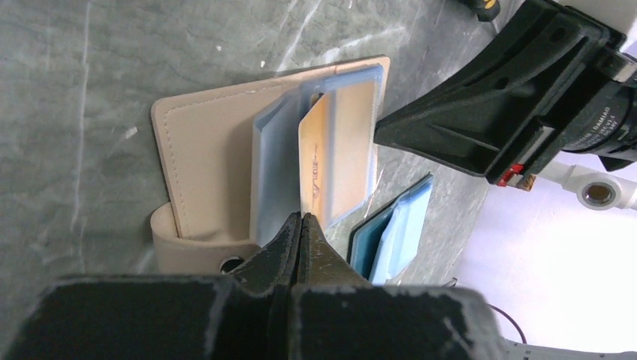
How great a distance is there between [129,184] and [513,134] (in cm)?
20.7

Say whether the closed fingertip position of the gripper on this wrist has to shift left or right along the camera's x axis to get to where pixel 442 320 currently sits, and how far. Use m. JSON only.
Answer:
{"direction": "right", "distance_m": 0.018}

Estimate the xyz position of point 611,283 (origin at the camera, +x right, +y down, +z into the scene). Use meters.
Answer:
(0.605, 0.210, 0.659)

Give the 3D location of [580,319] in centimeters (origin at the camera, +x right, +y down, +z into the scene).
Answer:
(56.1, 29.5, 68.5)

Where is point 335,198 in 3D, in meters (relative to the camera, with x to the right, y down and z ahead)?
(0.011, 0.010, 0.205)

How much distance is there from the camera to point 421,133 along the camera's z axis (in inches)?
8.42

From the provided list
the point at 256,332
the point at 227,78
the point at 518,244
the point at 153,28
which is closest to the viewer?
the point at 256,332

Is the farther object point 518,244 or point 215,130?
point 518,244

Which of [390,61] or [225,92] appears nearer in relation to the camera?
[225,92]

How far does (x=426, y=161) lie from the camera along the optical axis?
0.351 m

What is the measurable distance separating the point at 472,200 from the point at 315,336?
67.4 centimetres

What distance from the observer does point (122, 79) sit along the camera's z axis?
10.4 centimetres

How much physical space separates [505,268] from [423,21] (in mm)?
729

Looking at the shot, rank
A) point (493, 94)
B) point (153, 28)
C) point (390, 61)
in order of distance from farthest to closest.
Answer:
point (390, 61) > point (493, 94) > point (153, 28)

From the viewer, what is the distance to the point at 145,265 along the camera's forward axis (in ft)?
0.438

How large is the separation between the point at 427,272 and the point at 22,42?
22.08 inches

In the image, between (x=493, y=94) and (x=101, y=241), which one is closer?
(x=101, y=241)

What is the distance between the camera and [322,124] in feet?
0.564

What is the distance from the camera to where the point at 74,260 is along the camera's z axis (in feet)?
0.366

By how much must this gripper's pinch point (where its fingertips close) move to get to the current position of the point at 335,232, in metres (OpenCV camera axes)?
(0.020, 0.021, 0.099)

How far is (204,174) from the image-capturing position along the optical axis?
137 mm

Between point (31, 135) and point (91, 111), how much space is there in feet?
0.054

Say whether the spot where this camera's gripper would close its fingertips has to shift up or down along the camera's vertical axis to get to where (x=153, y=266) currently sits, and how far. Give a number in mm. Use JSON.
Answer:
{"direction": "down", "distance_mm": 18}

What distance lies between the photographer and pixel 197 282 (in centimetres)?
3.4

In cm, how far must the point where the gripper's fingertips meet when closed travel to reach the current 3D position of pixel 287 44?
8.2

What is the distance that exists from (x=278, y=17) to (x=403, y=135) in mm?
113

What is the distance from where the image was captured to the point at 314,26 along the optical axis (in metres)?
0.160
